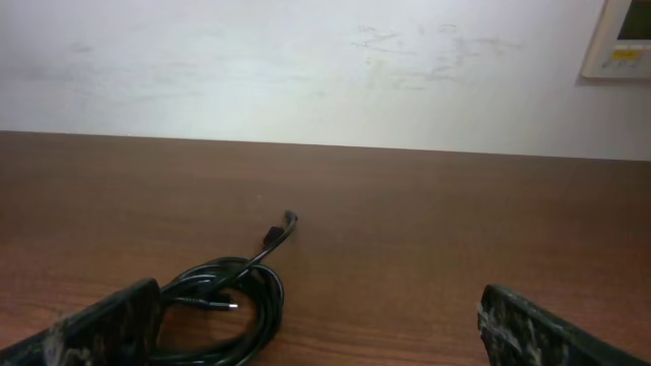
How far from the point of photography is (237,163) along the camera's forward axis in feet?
1.889

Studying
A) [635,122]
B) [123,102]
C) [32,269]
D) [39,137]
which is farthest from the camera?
[39,137]

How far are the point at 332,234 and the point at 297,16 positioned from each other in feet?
1.190

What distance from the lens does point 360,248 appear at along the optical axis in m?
0.381

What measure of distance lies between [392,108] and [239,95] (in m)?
0.280

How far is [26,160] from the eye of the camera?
596 millimetres

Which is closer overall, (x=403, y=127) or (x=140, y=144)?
(x=403, y=127)

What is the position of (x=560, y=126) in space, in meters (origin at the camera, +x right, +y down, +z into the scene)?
(0.408, -0.094, 0.561)

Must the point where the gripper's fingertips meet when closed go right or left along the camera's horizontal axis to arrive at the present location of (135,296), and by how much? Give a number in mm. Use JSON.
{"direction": "left", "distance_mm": 47}

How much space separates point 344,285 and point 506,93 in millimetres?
437

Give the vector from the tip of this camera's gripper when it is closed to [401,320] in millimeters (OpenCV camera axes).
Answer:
(70, 90, 200)

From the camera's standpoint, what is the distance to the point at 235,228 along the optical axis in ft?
1.362

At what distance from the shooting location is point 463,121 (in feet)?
1.901

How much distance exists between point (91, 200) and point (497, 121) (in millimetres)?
660

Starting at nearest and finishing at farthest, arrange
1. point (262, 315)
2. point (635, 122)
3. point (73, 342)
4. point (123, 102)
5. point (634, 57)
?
point (73, 342) → point (262, 315) → point (634, 57) → point (635, 122) → point (123, 102)

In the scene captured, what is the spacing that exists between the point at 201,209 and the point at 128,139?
13.71 inches

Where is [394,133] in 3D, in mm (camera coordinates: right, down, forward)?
(131, -88, 607)

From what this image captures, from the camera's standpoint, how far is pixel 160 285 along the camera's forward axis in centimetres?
33.3

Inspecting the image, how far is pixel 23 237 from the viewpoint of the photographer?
0.402 metres

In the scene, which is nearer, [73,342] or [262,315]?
[73,342]

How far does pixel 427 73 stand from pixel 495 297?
52.6 centimetres

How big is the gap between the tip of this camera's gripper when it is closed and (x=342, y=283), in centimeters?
25.1

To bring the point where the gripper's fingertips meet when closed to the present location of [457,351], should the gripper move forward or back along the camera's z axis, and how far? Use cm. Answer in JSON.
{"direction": "forward", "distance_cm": 17.4}

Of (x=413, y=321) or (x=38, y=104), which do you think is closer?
(x=413, y=321)

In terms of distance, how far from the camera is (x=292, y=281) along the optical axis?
337mm

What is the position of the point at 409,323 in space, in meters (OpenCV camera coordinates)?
(0.077, 0.126, 0.292)

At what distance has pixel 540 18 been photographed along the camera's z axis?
0.492 m
